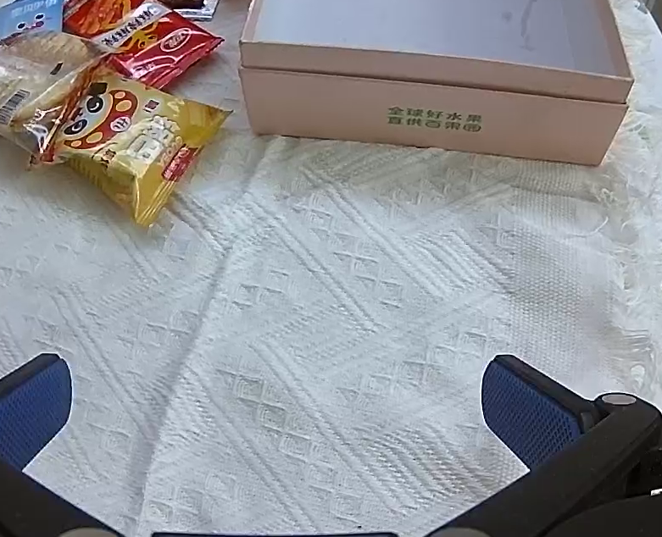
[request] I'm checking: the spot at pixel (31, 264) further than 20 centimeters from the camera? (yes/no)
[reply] yes
